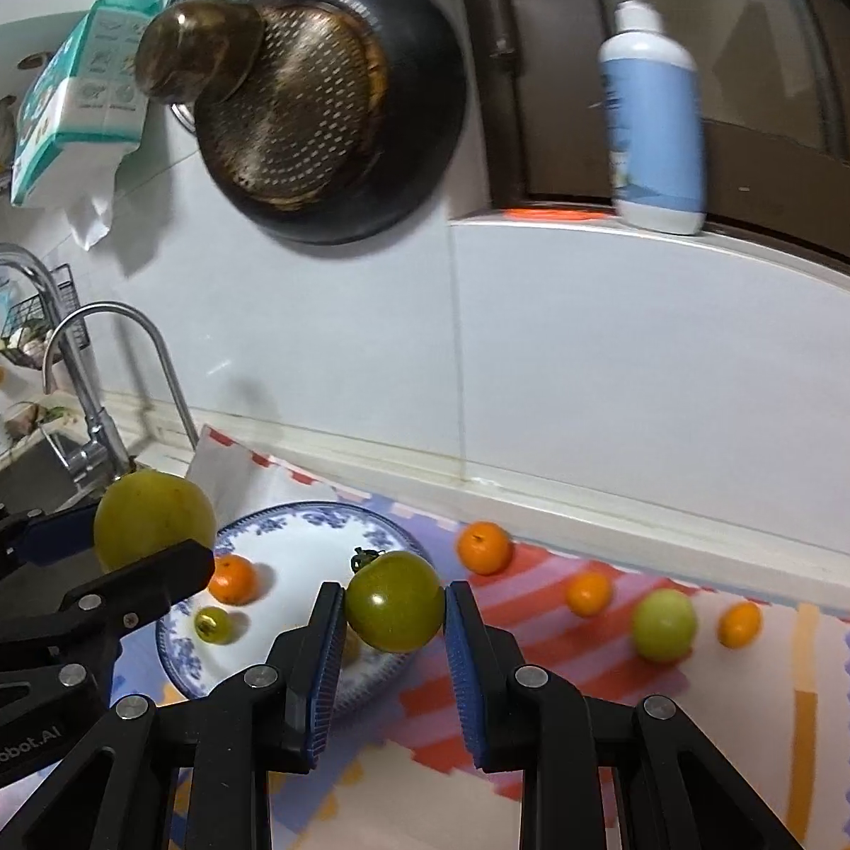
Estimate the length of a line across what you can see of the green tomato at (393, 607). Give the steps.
Actual span ~ 2.9 cm
Edge pixels: (391, 652), (397, 550)
Span in the image = sqrt((397 - 391)**2 + (652 - 550)**2) = 102 px
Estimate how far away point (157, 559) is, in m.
0.126
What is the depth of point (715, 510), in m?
0.255
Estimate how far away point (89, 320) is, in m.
0.567
